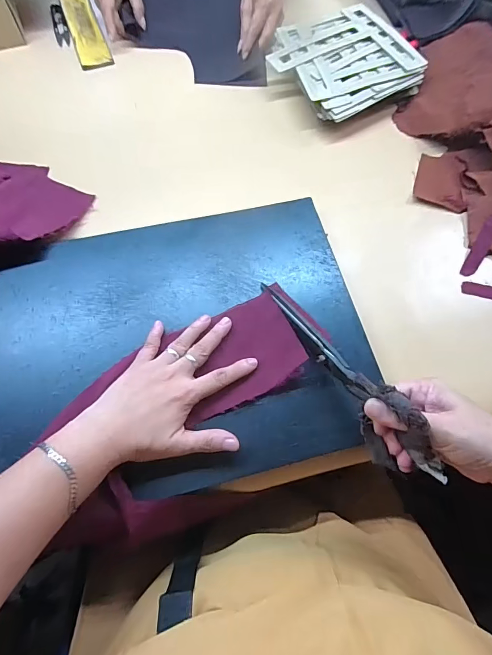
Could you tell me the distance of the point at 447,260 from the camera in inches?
18.08

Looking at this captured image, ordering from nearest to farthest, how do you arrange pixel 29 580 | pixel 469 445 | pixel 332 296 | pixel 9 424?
1. pixel 469 445
2. pixel 9 424
3. pixel 332 296
4. pixel 29 580

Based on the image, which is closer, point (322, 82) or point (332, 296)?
point (332, 296)

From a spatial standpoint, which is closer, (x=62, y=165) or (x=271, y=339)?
(x=271, y=339)

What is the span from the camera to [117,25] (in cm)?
54.4

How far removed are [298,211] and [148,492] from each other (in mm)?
346

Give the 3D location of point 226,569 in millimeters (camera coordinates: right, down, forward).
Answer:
(-16, 201, 303)

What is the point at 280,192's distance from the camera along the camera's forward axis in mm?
456

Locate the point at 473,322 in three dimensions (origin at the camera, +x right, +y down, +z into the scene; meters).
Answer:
(0.260, -0.006, 0.419)

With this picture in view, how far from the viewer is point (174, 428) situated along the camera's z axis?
329 millimetres

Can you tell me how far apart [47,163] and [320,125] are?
37.7cm

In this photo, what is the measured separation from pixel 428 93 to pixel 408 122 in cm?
5.1

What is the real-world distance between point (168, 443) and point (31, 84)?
1.860 feet

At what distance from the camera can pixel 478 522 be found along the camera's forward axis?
25.76 inches

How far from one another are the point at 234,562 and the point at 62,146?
0.547 m

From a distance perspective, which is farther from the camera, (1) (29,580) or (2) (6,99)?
(1) (29,580)

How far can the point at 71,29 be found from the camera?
0.571 meters

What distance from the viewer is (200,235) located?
430 mm

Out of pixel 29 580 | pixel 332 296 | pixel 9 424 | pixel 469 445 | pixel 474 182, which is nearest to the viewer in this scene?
pixel 469 445

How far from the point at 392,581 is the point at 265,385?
19.3cm

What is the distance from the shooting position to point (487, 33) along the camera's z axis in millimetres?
506

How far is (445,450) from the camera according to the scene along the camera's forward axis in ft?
0.914

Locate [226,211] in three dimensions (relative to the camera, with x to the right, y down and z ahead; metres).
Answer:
(-0.024, -0.140, 0.441)
